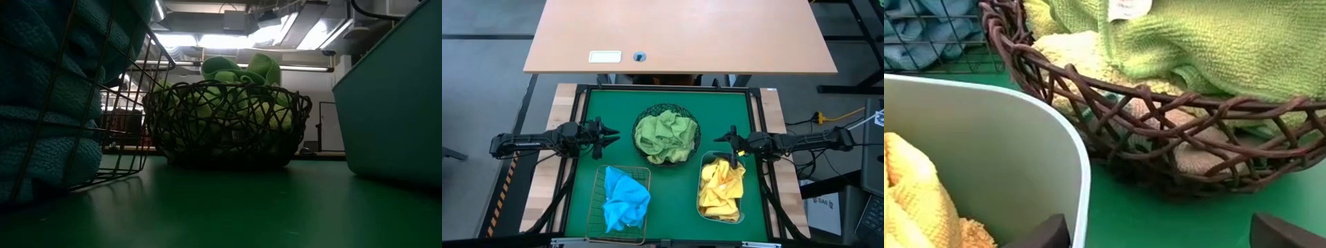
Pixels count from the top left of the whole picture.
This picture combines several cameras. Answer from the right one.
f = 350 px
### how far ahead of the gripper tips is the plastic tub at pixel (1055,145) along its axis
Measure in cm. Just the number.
3.3

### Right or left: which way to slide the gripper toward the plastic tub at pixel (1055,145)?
left

